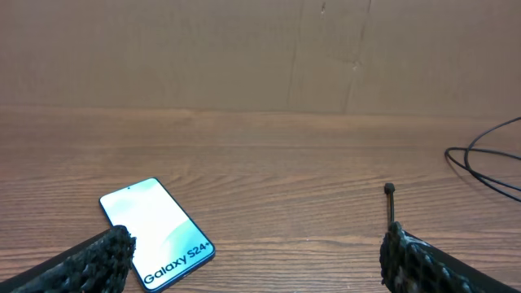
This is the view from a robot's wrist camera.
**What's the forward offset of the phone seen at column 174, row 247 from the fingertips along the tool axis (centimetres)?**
13.2 centimetres

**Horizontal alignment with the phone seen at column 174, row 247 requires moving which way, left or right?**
left

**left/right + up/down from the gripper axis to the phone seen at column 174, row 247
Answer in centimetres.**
left: 9.1 centimetres, then down: 14.4 centimetres

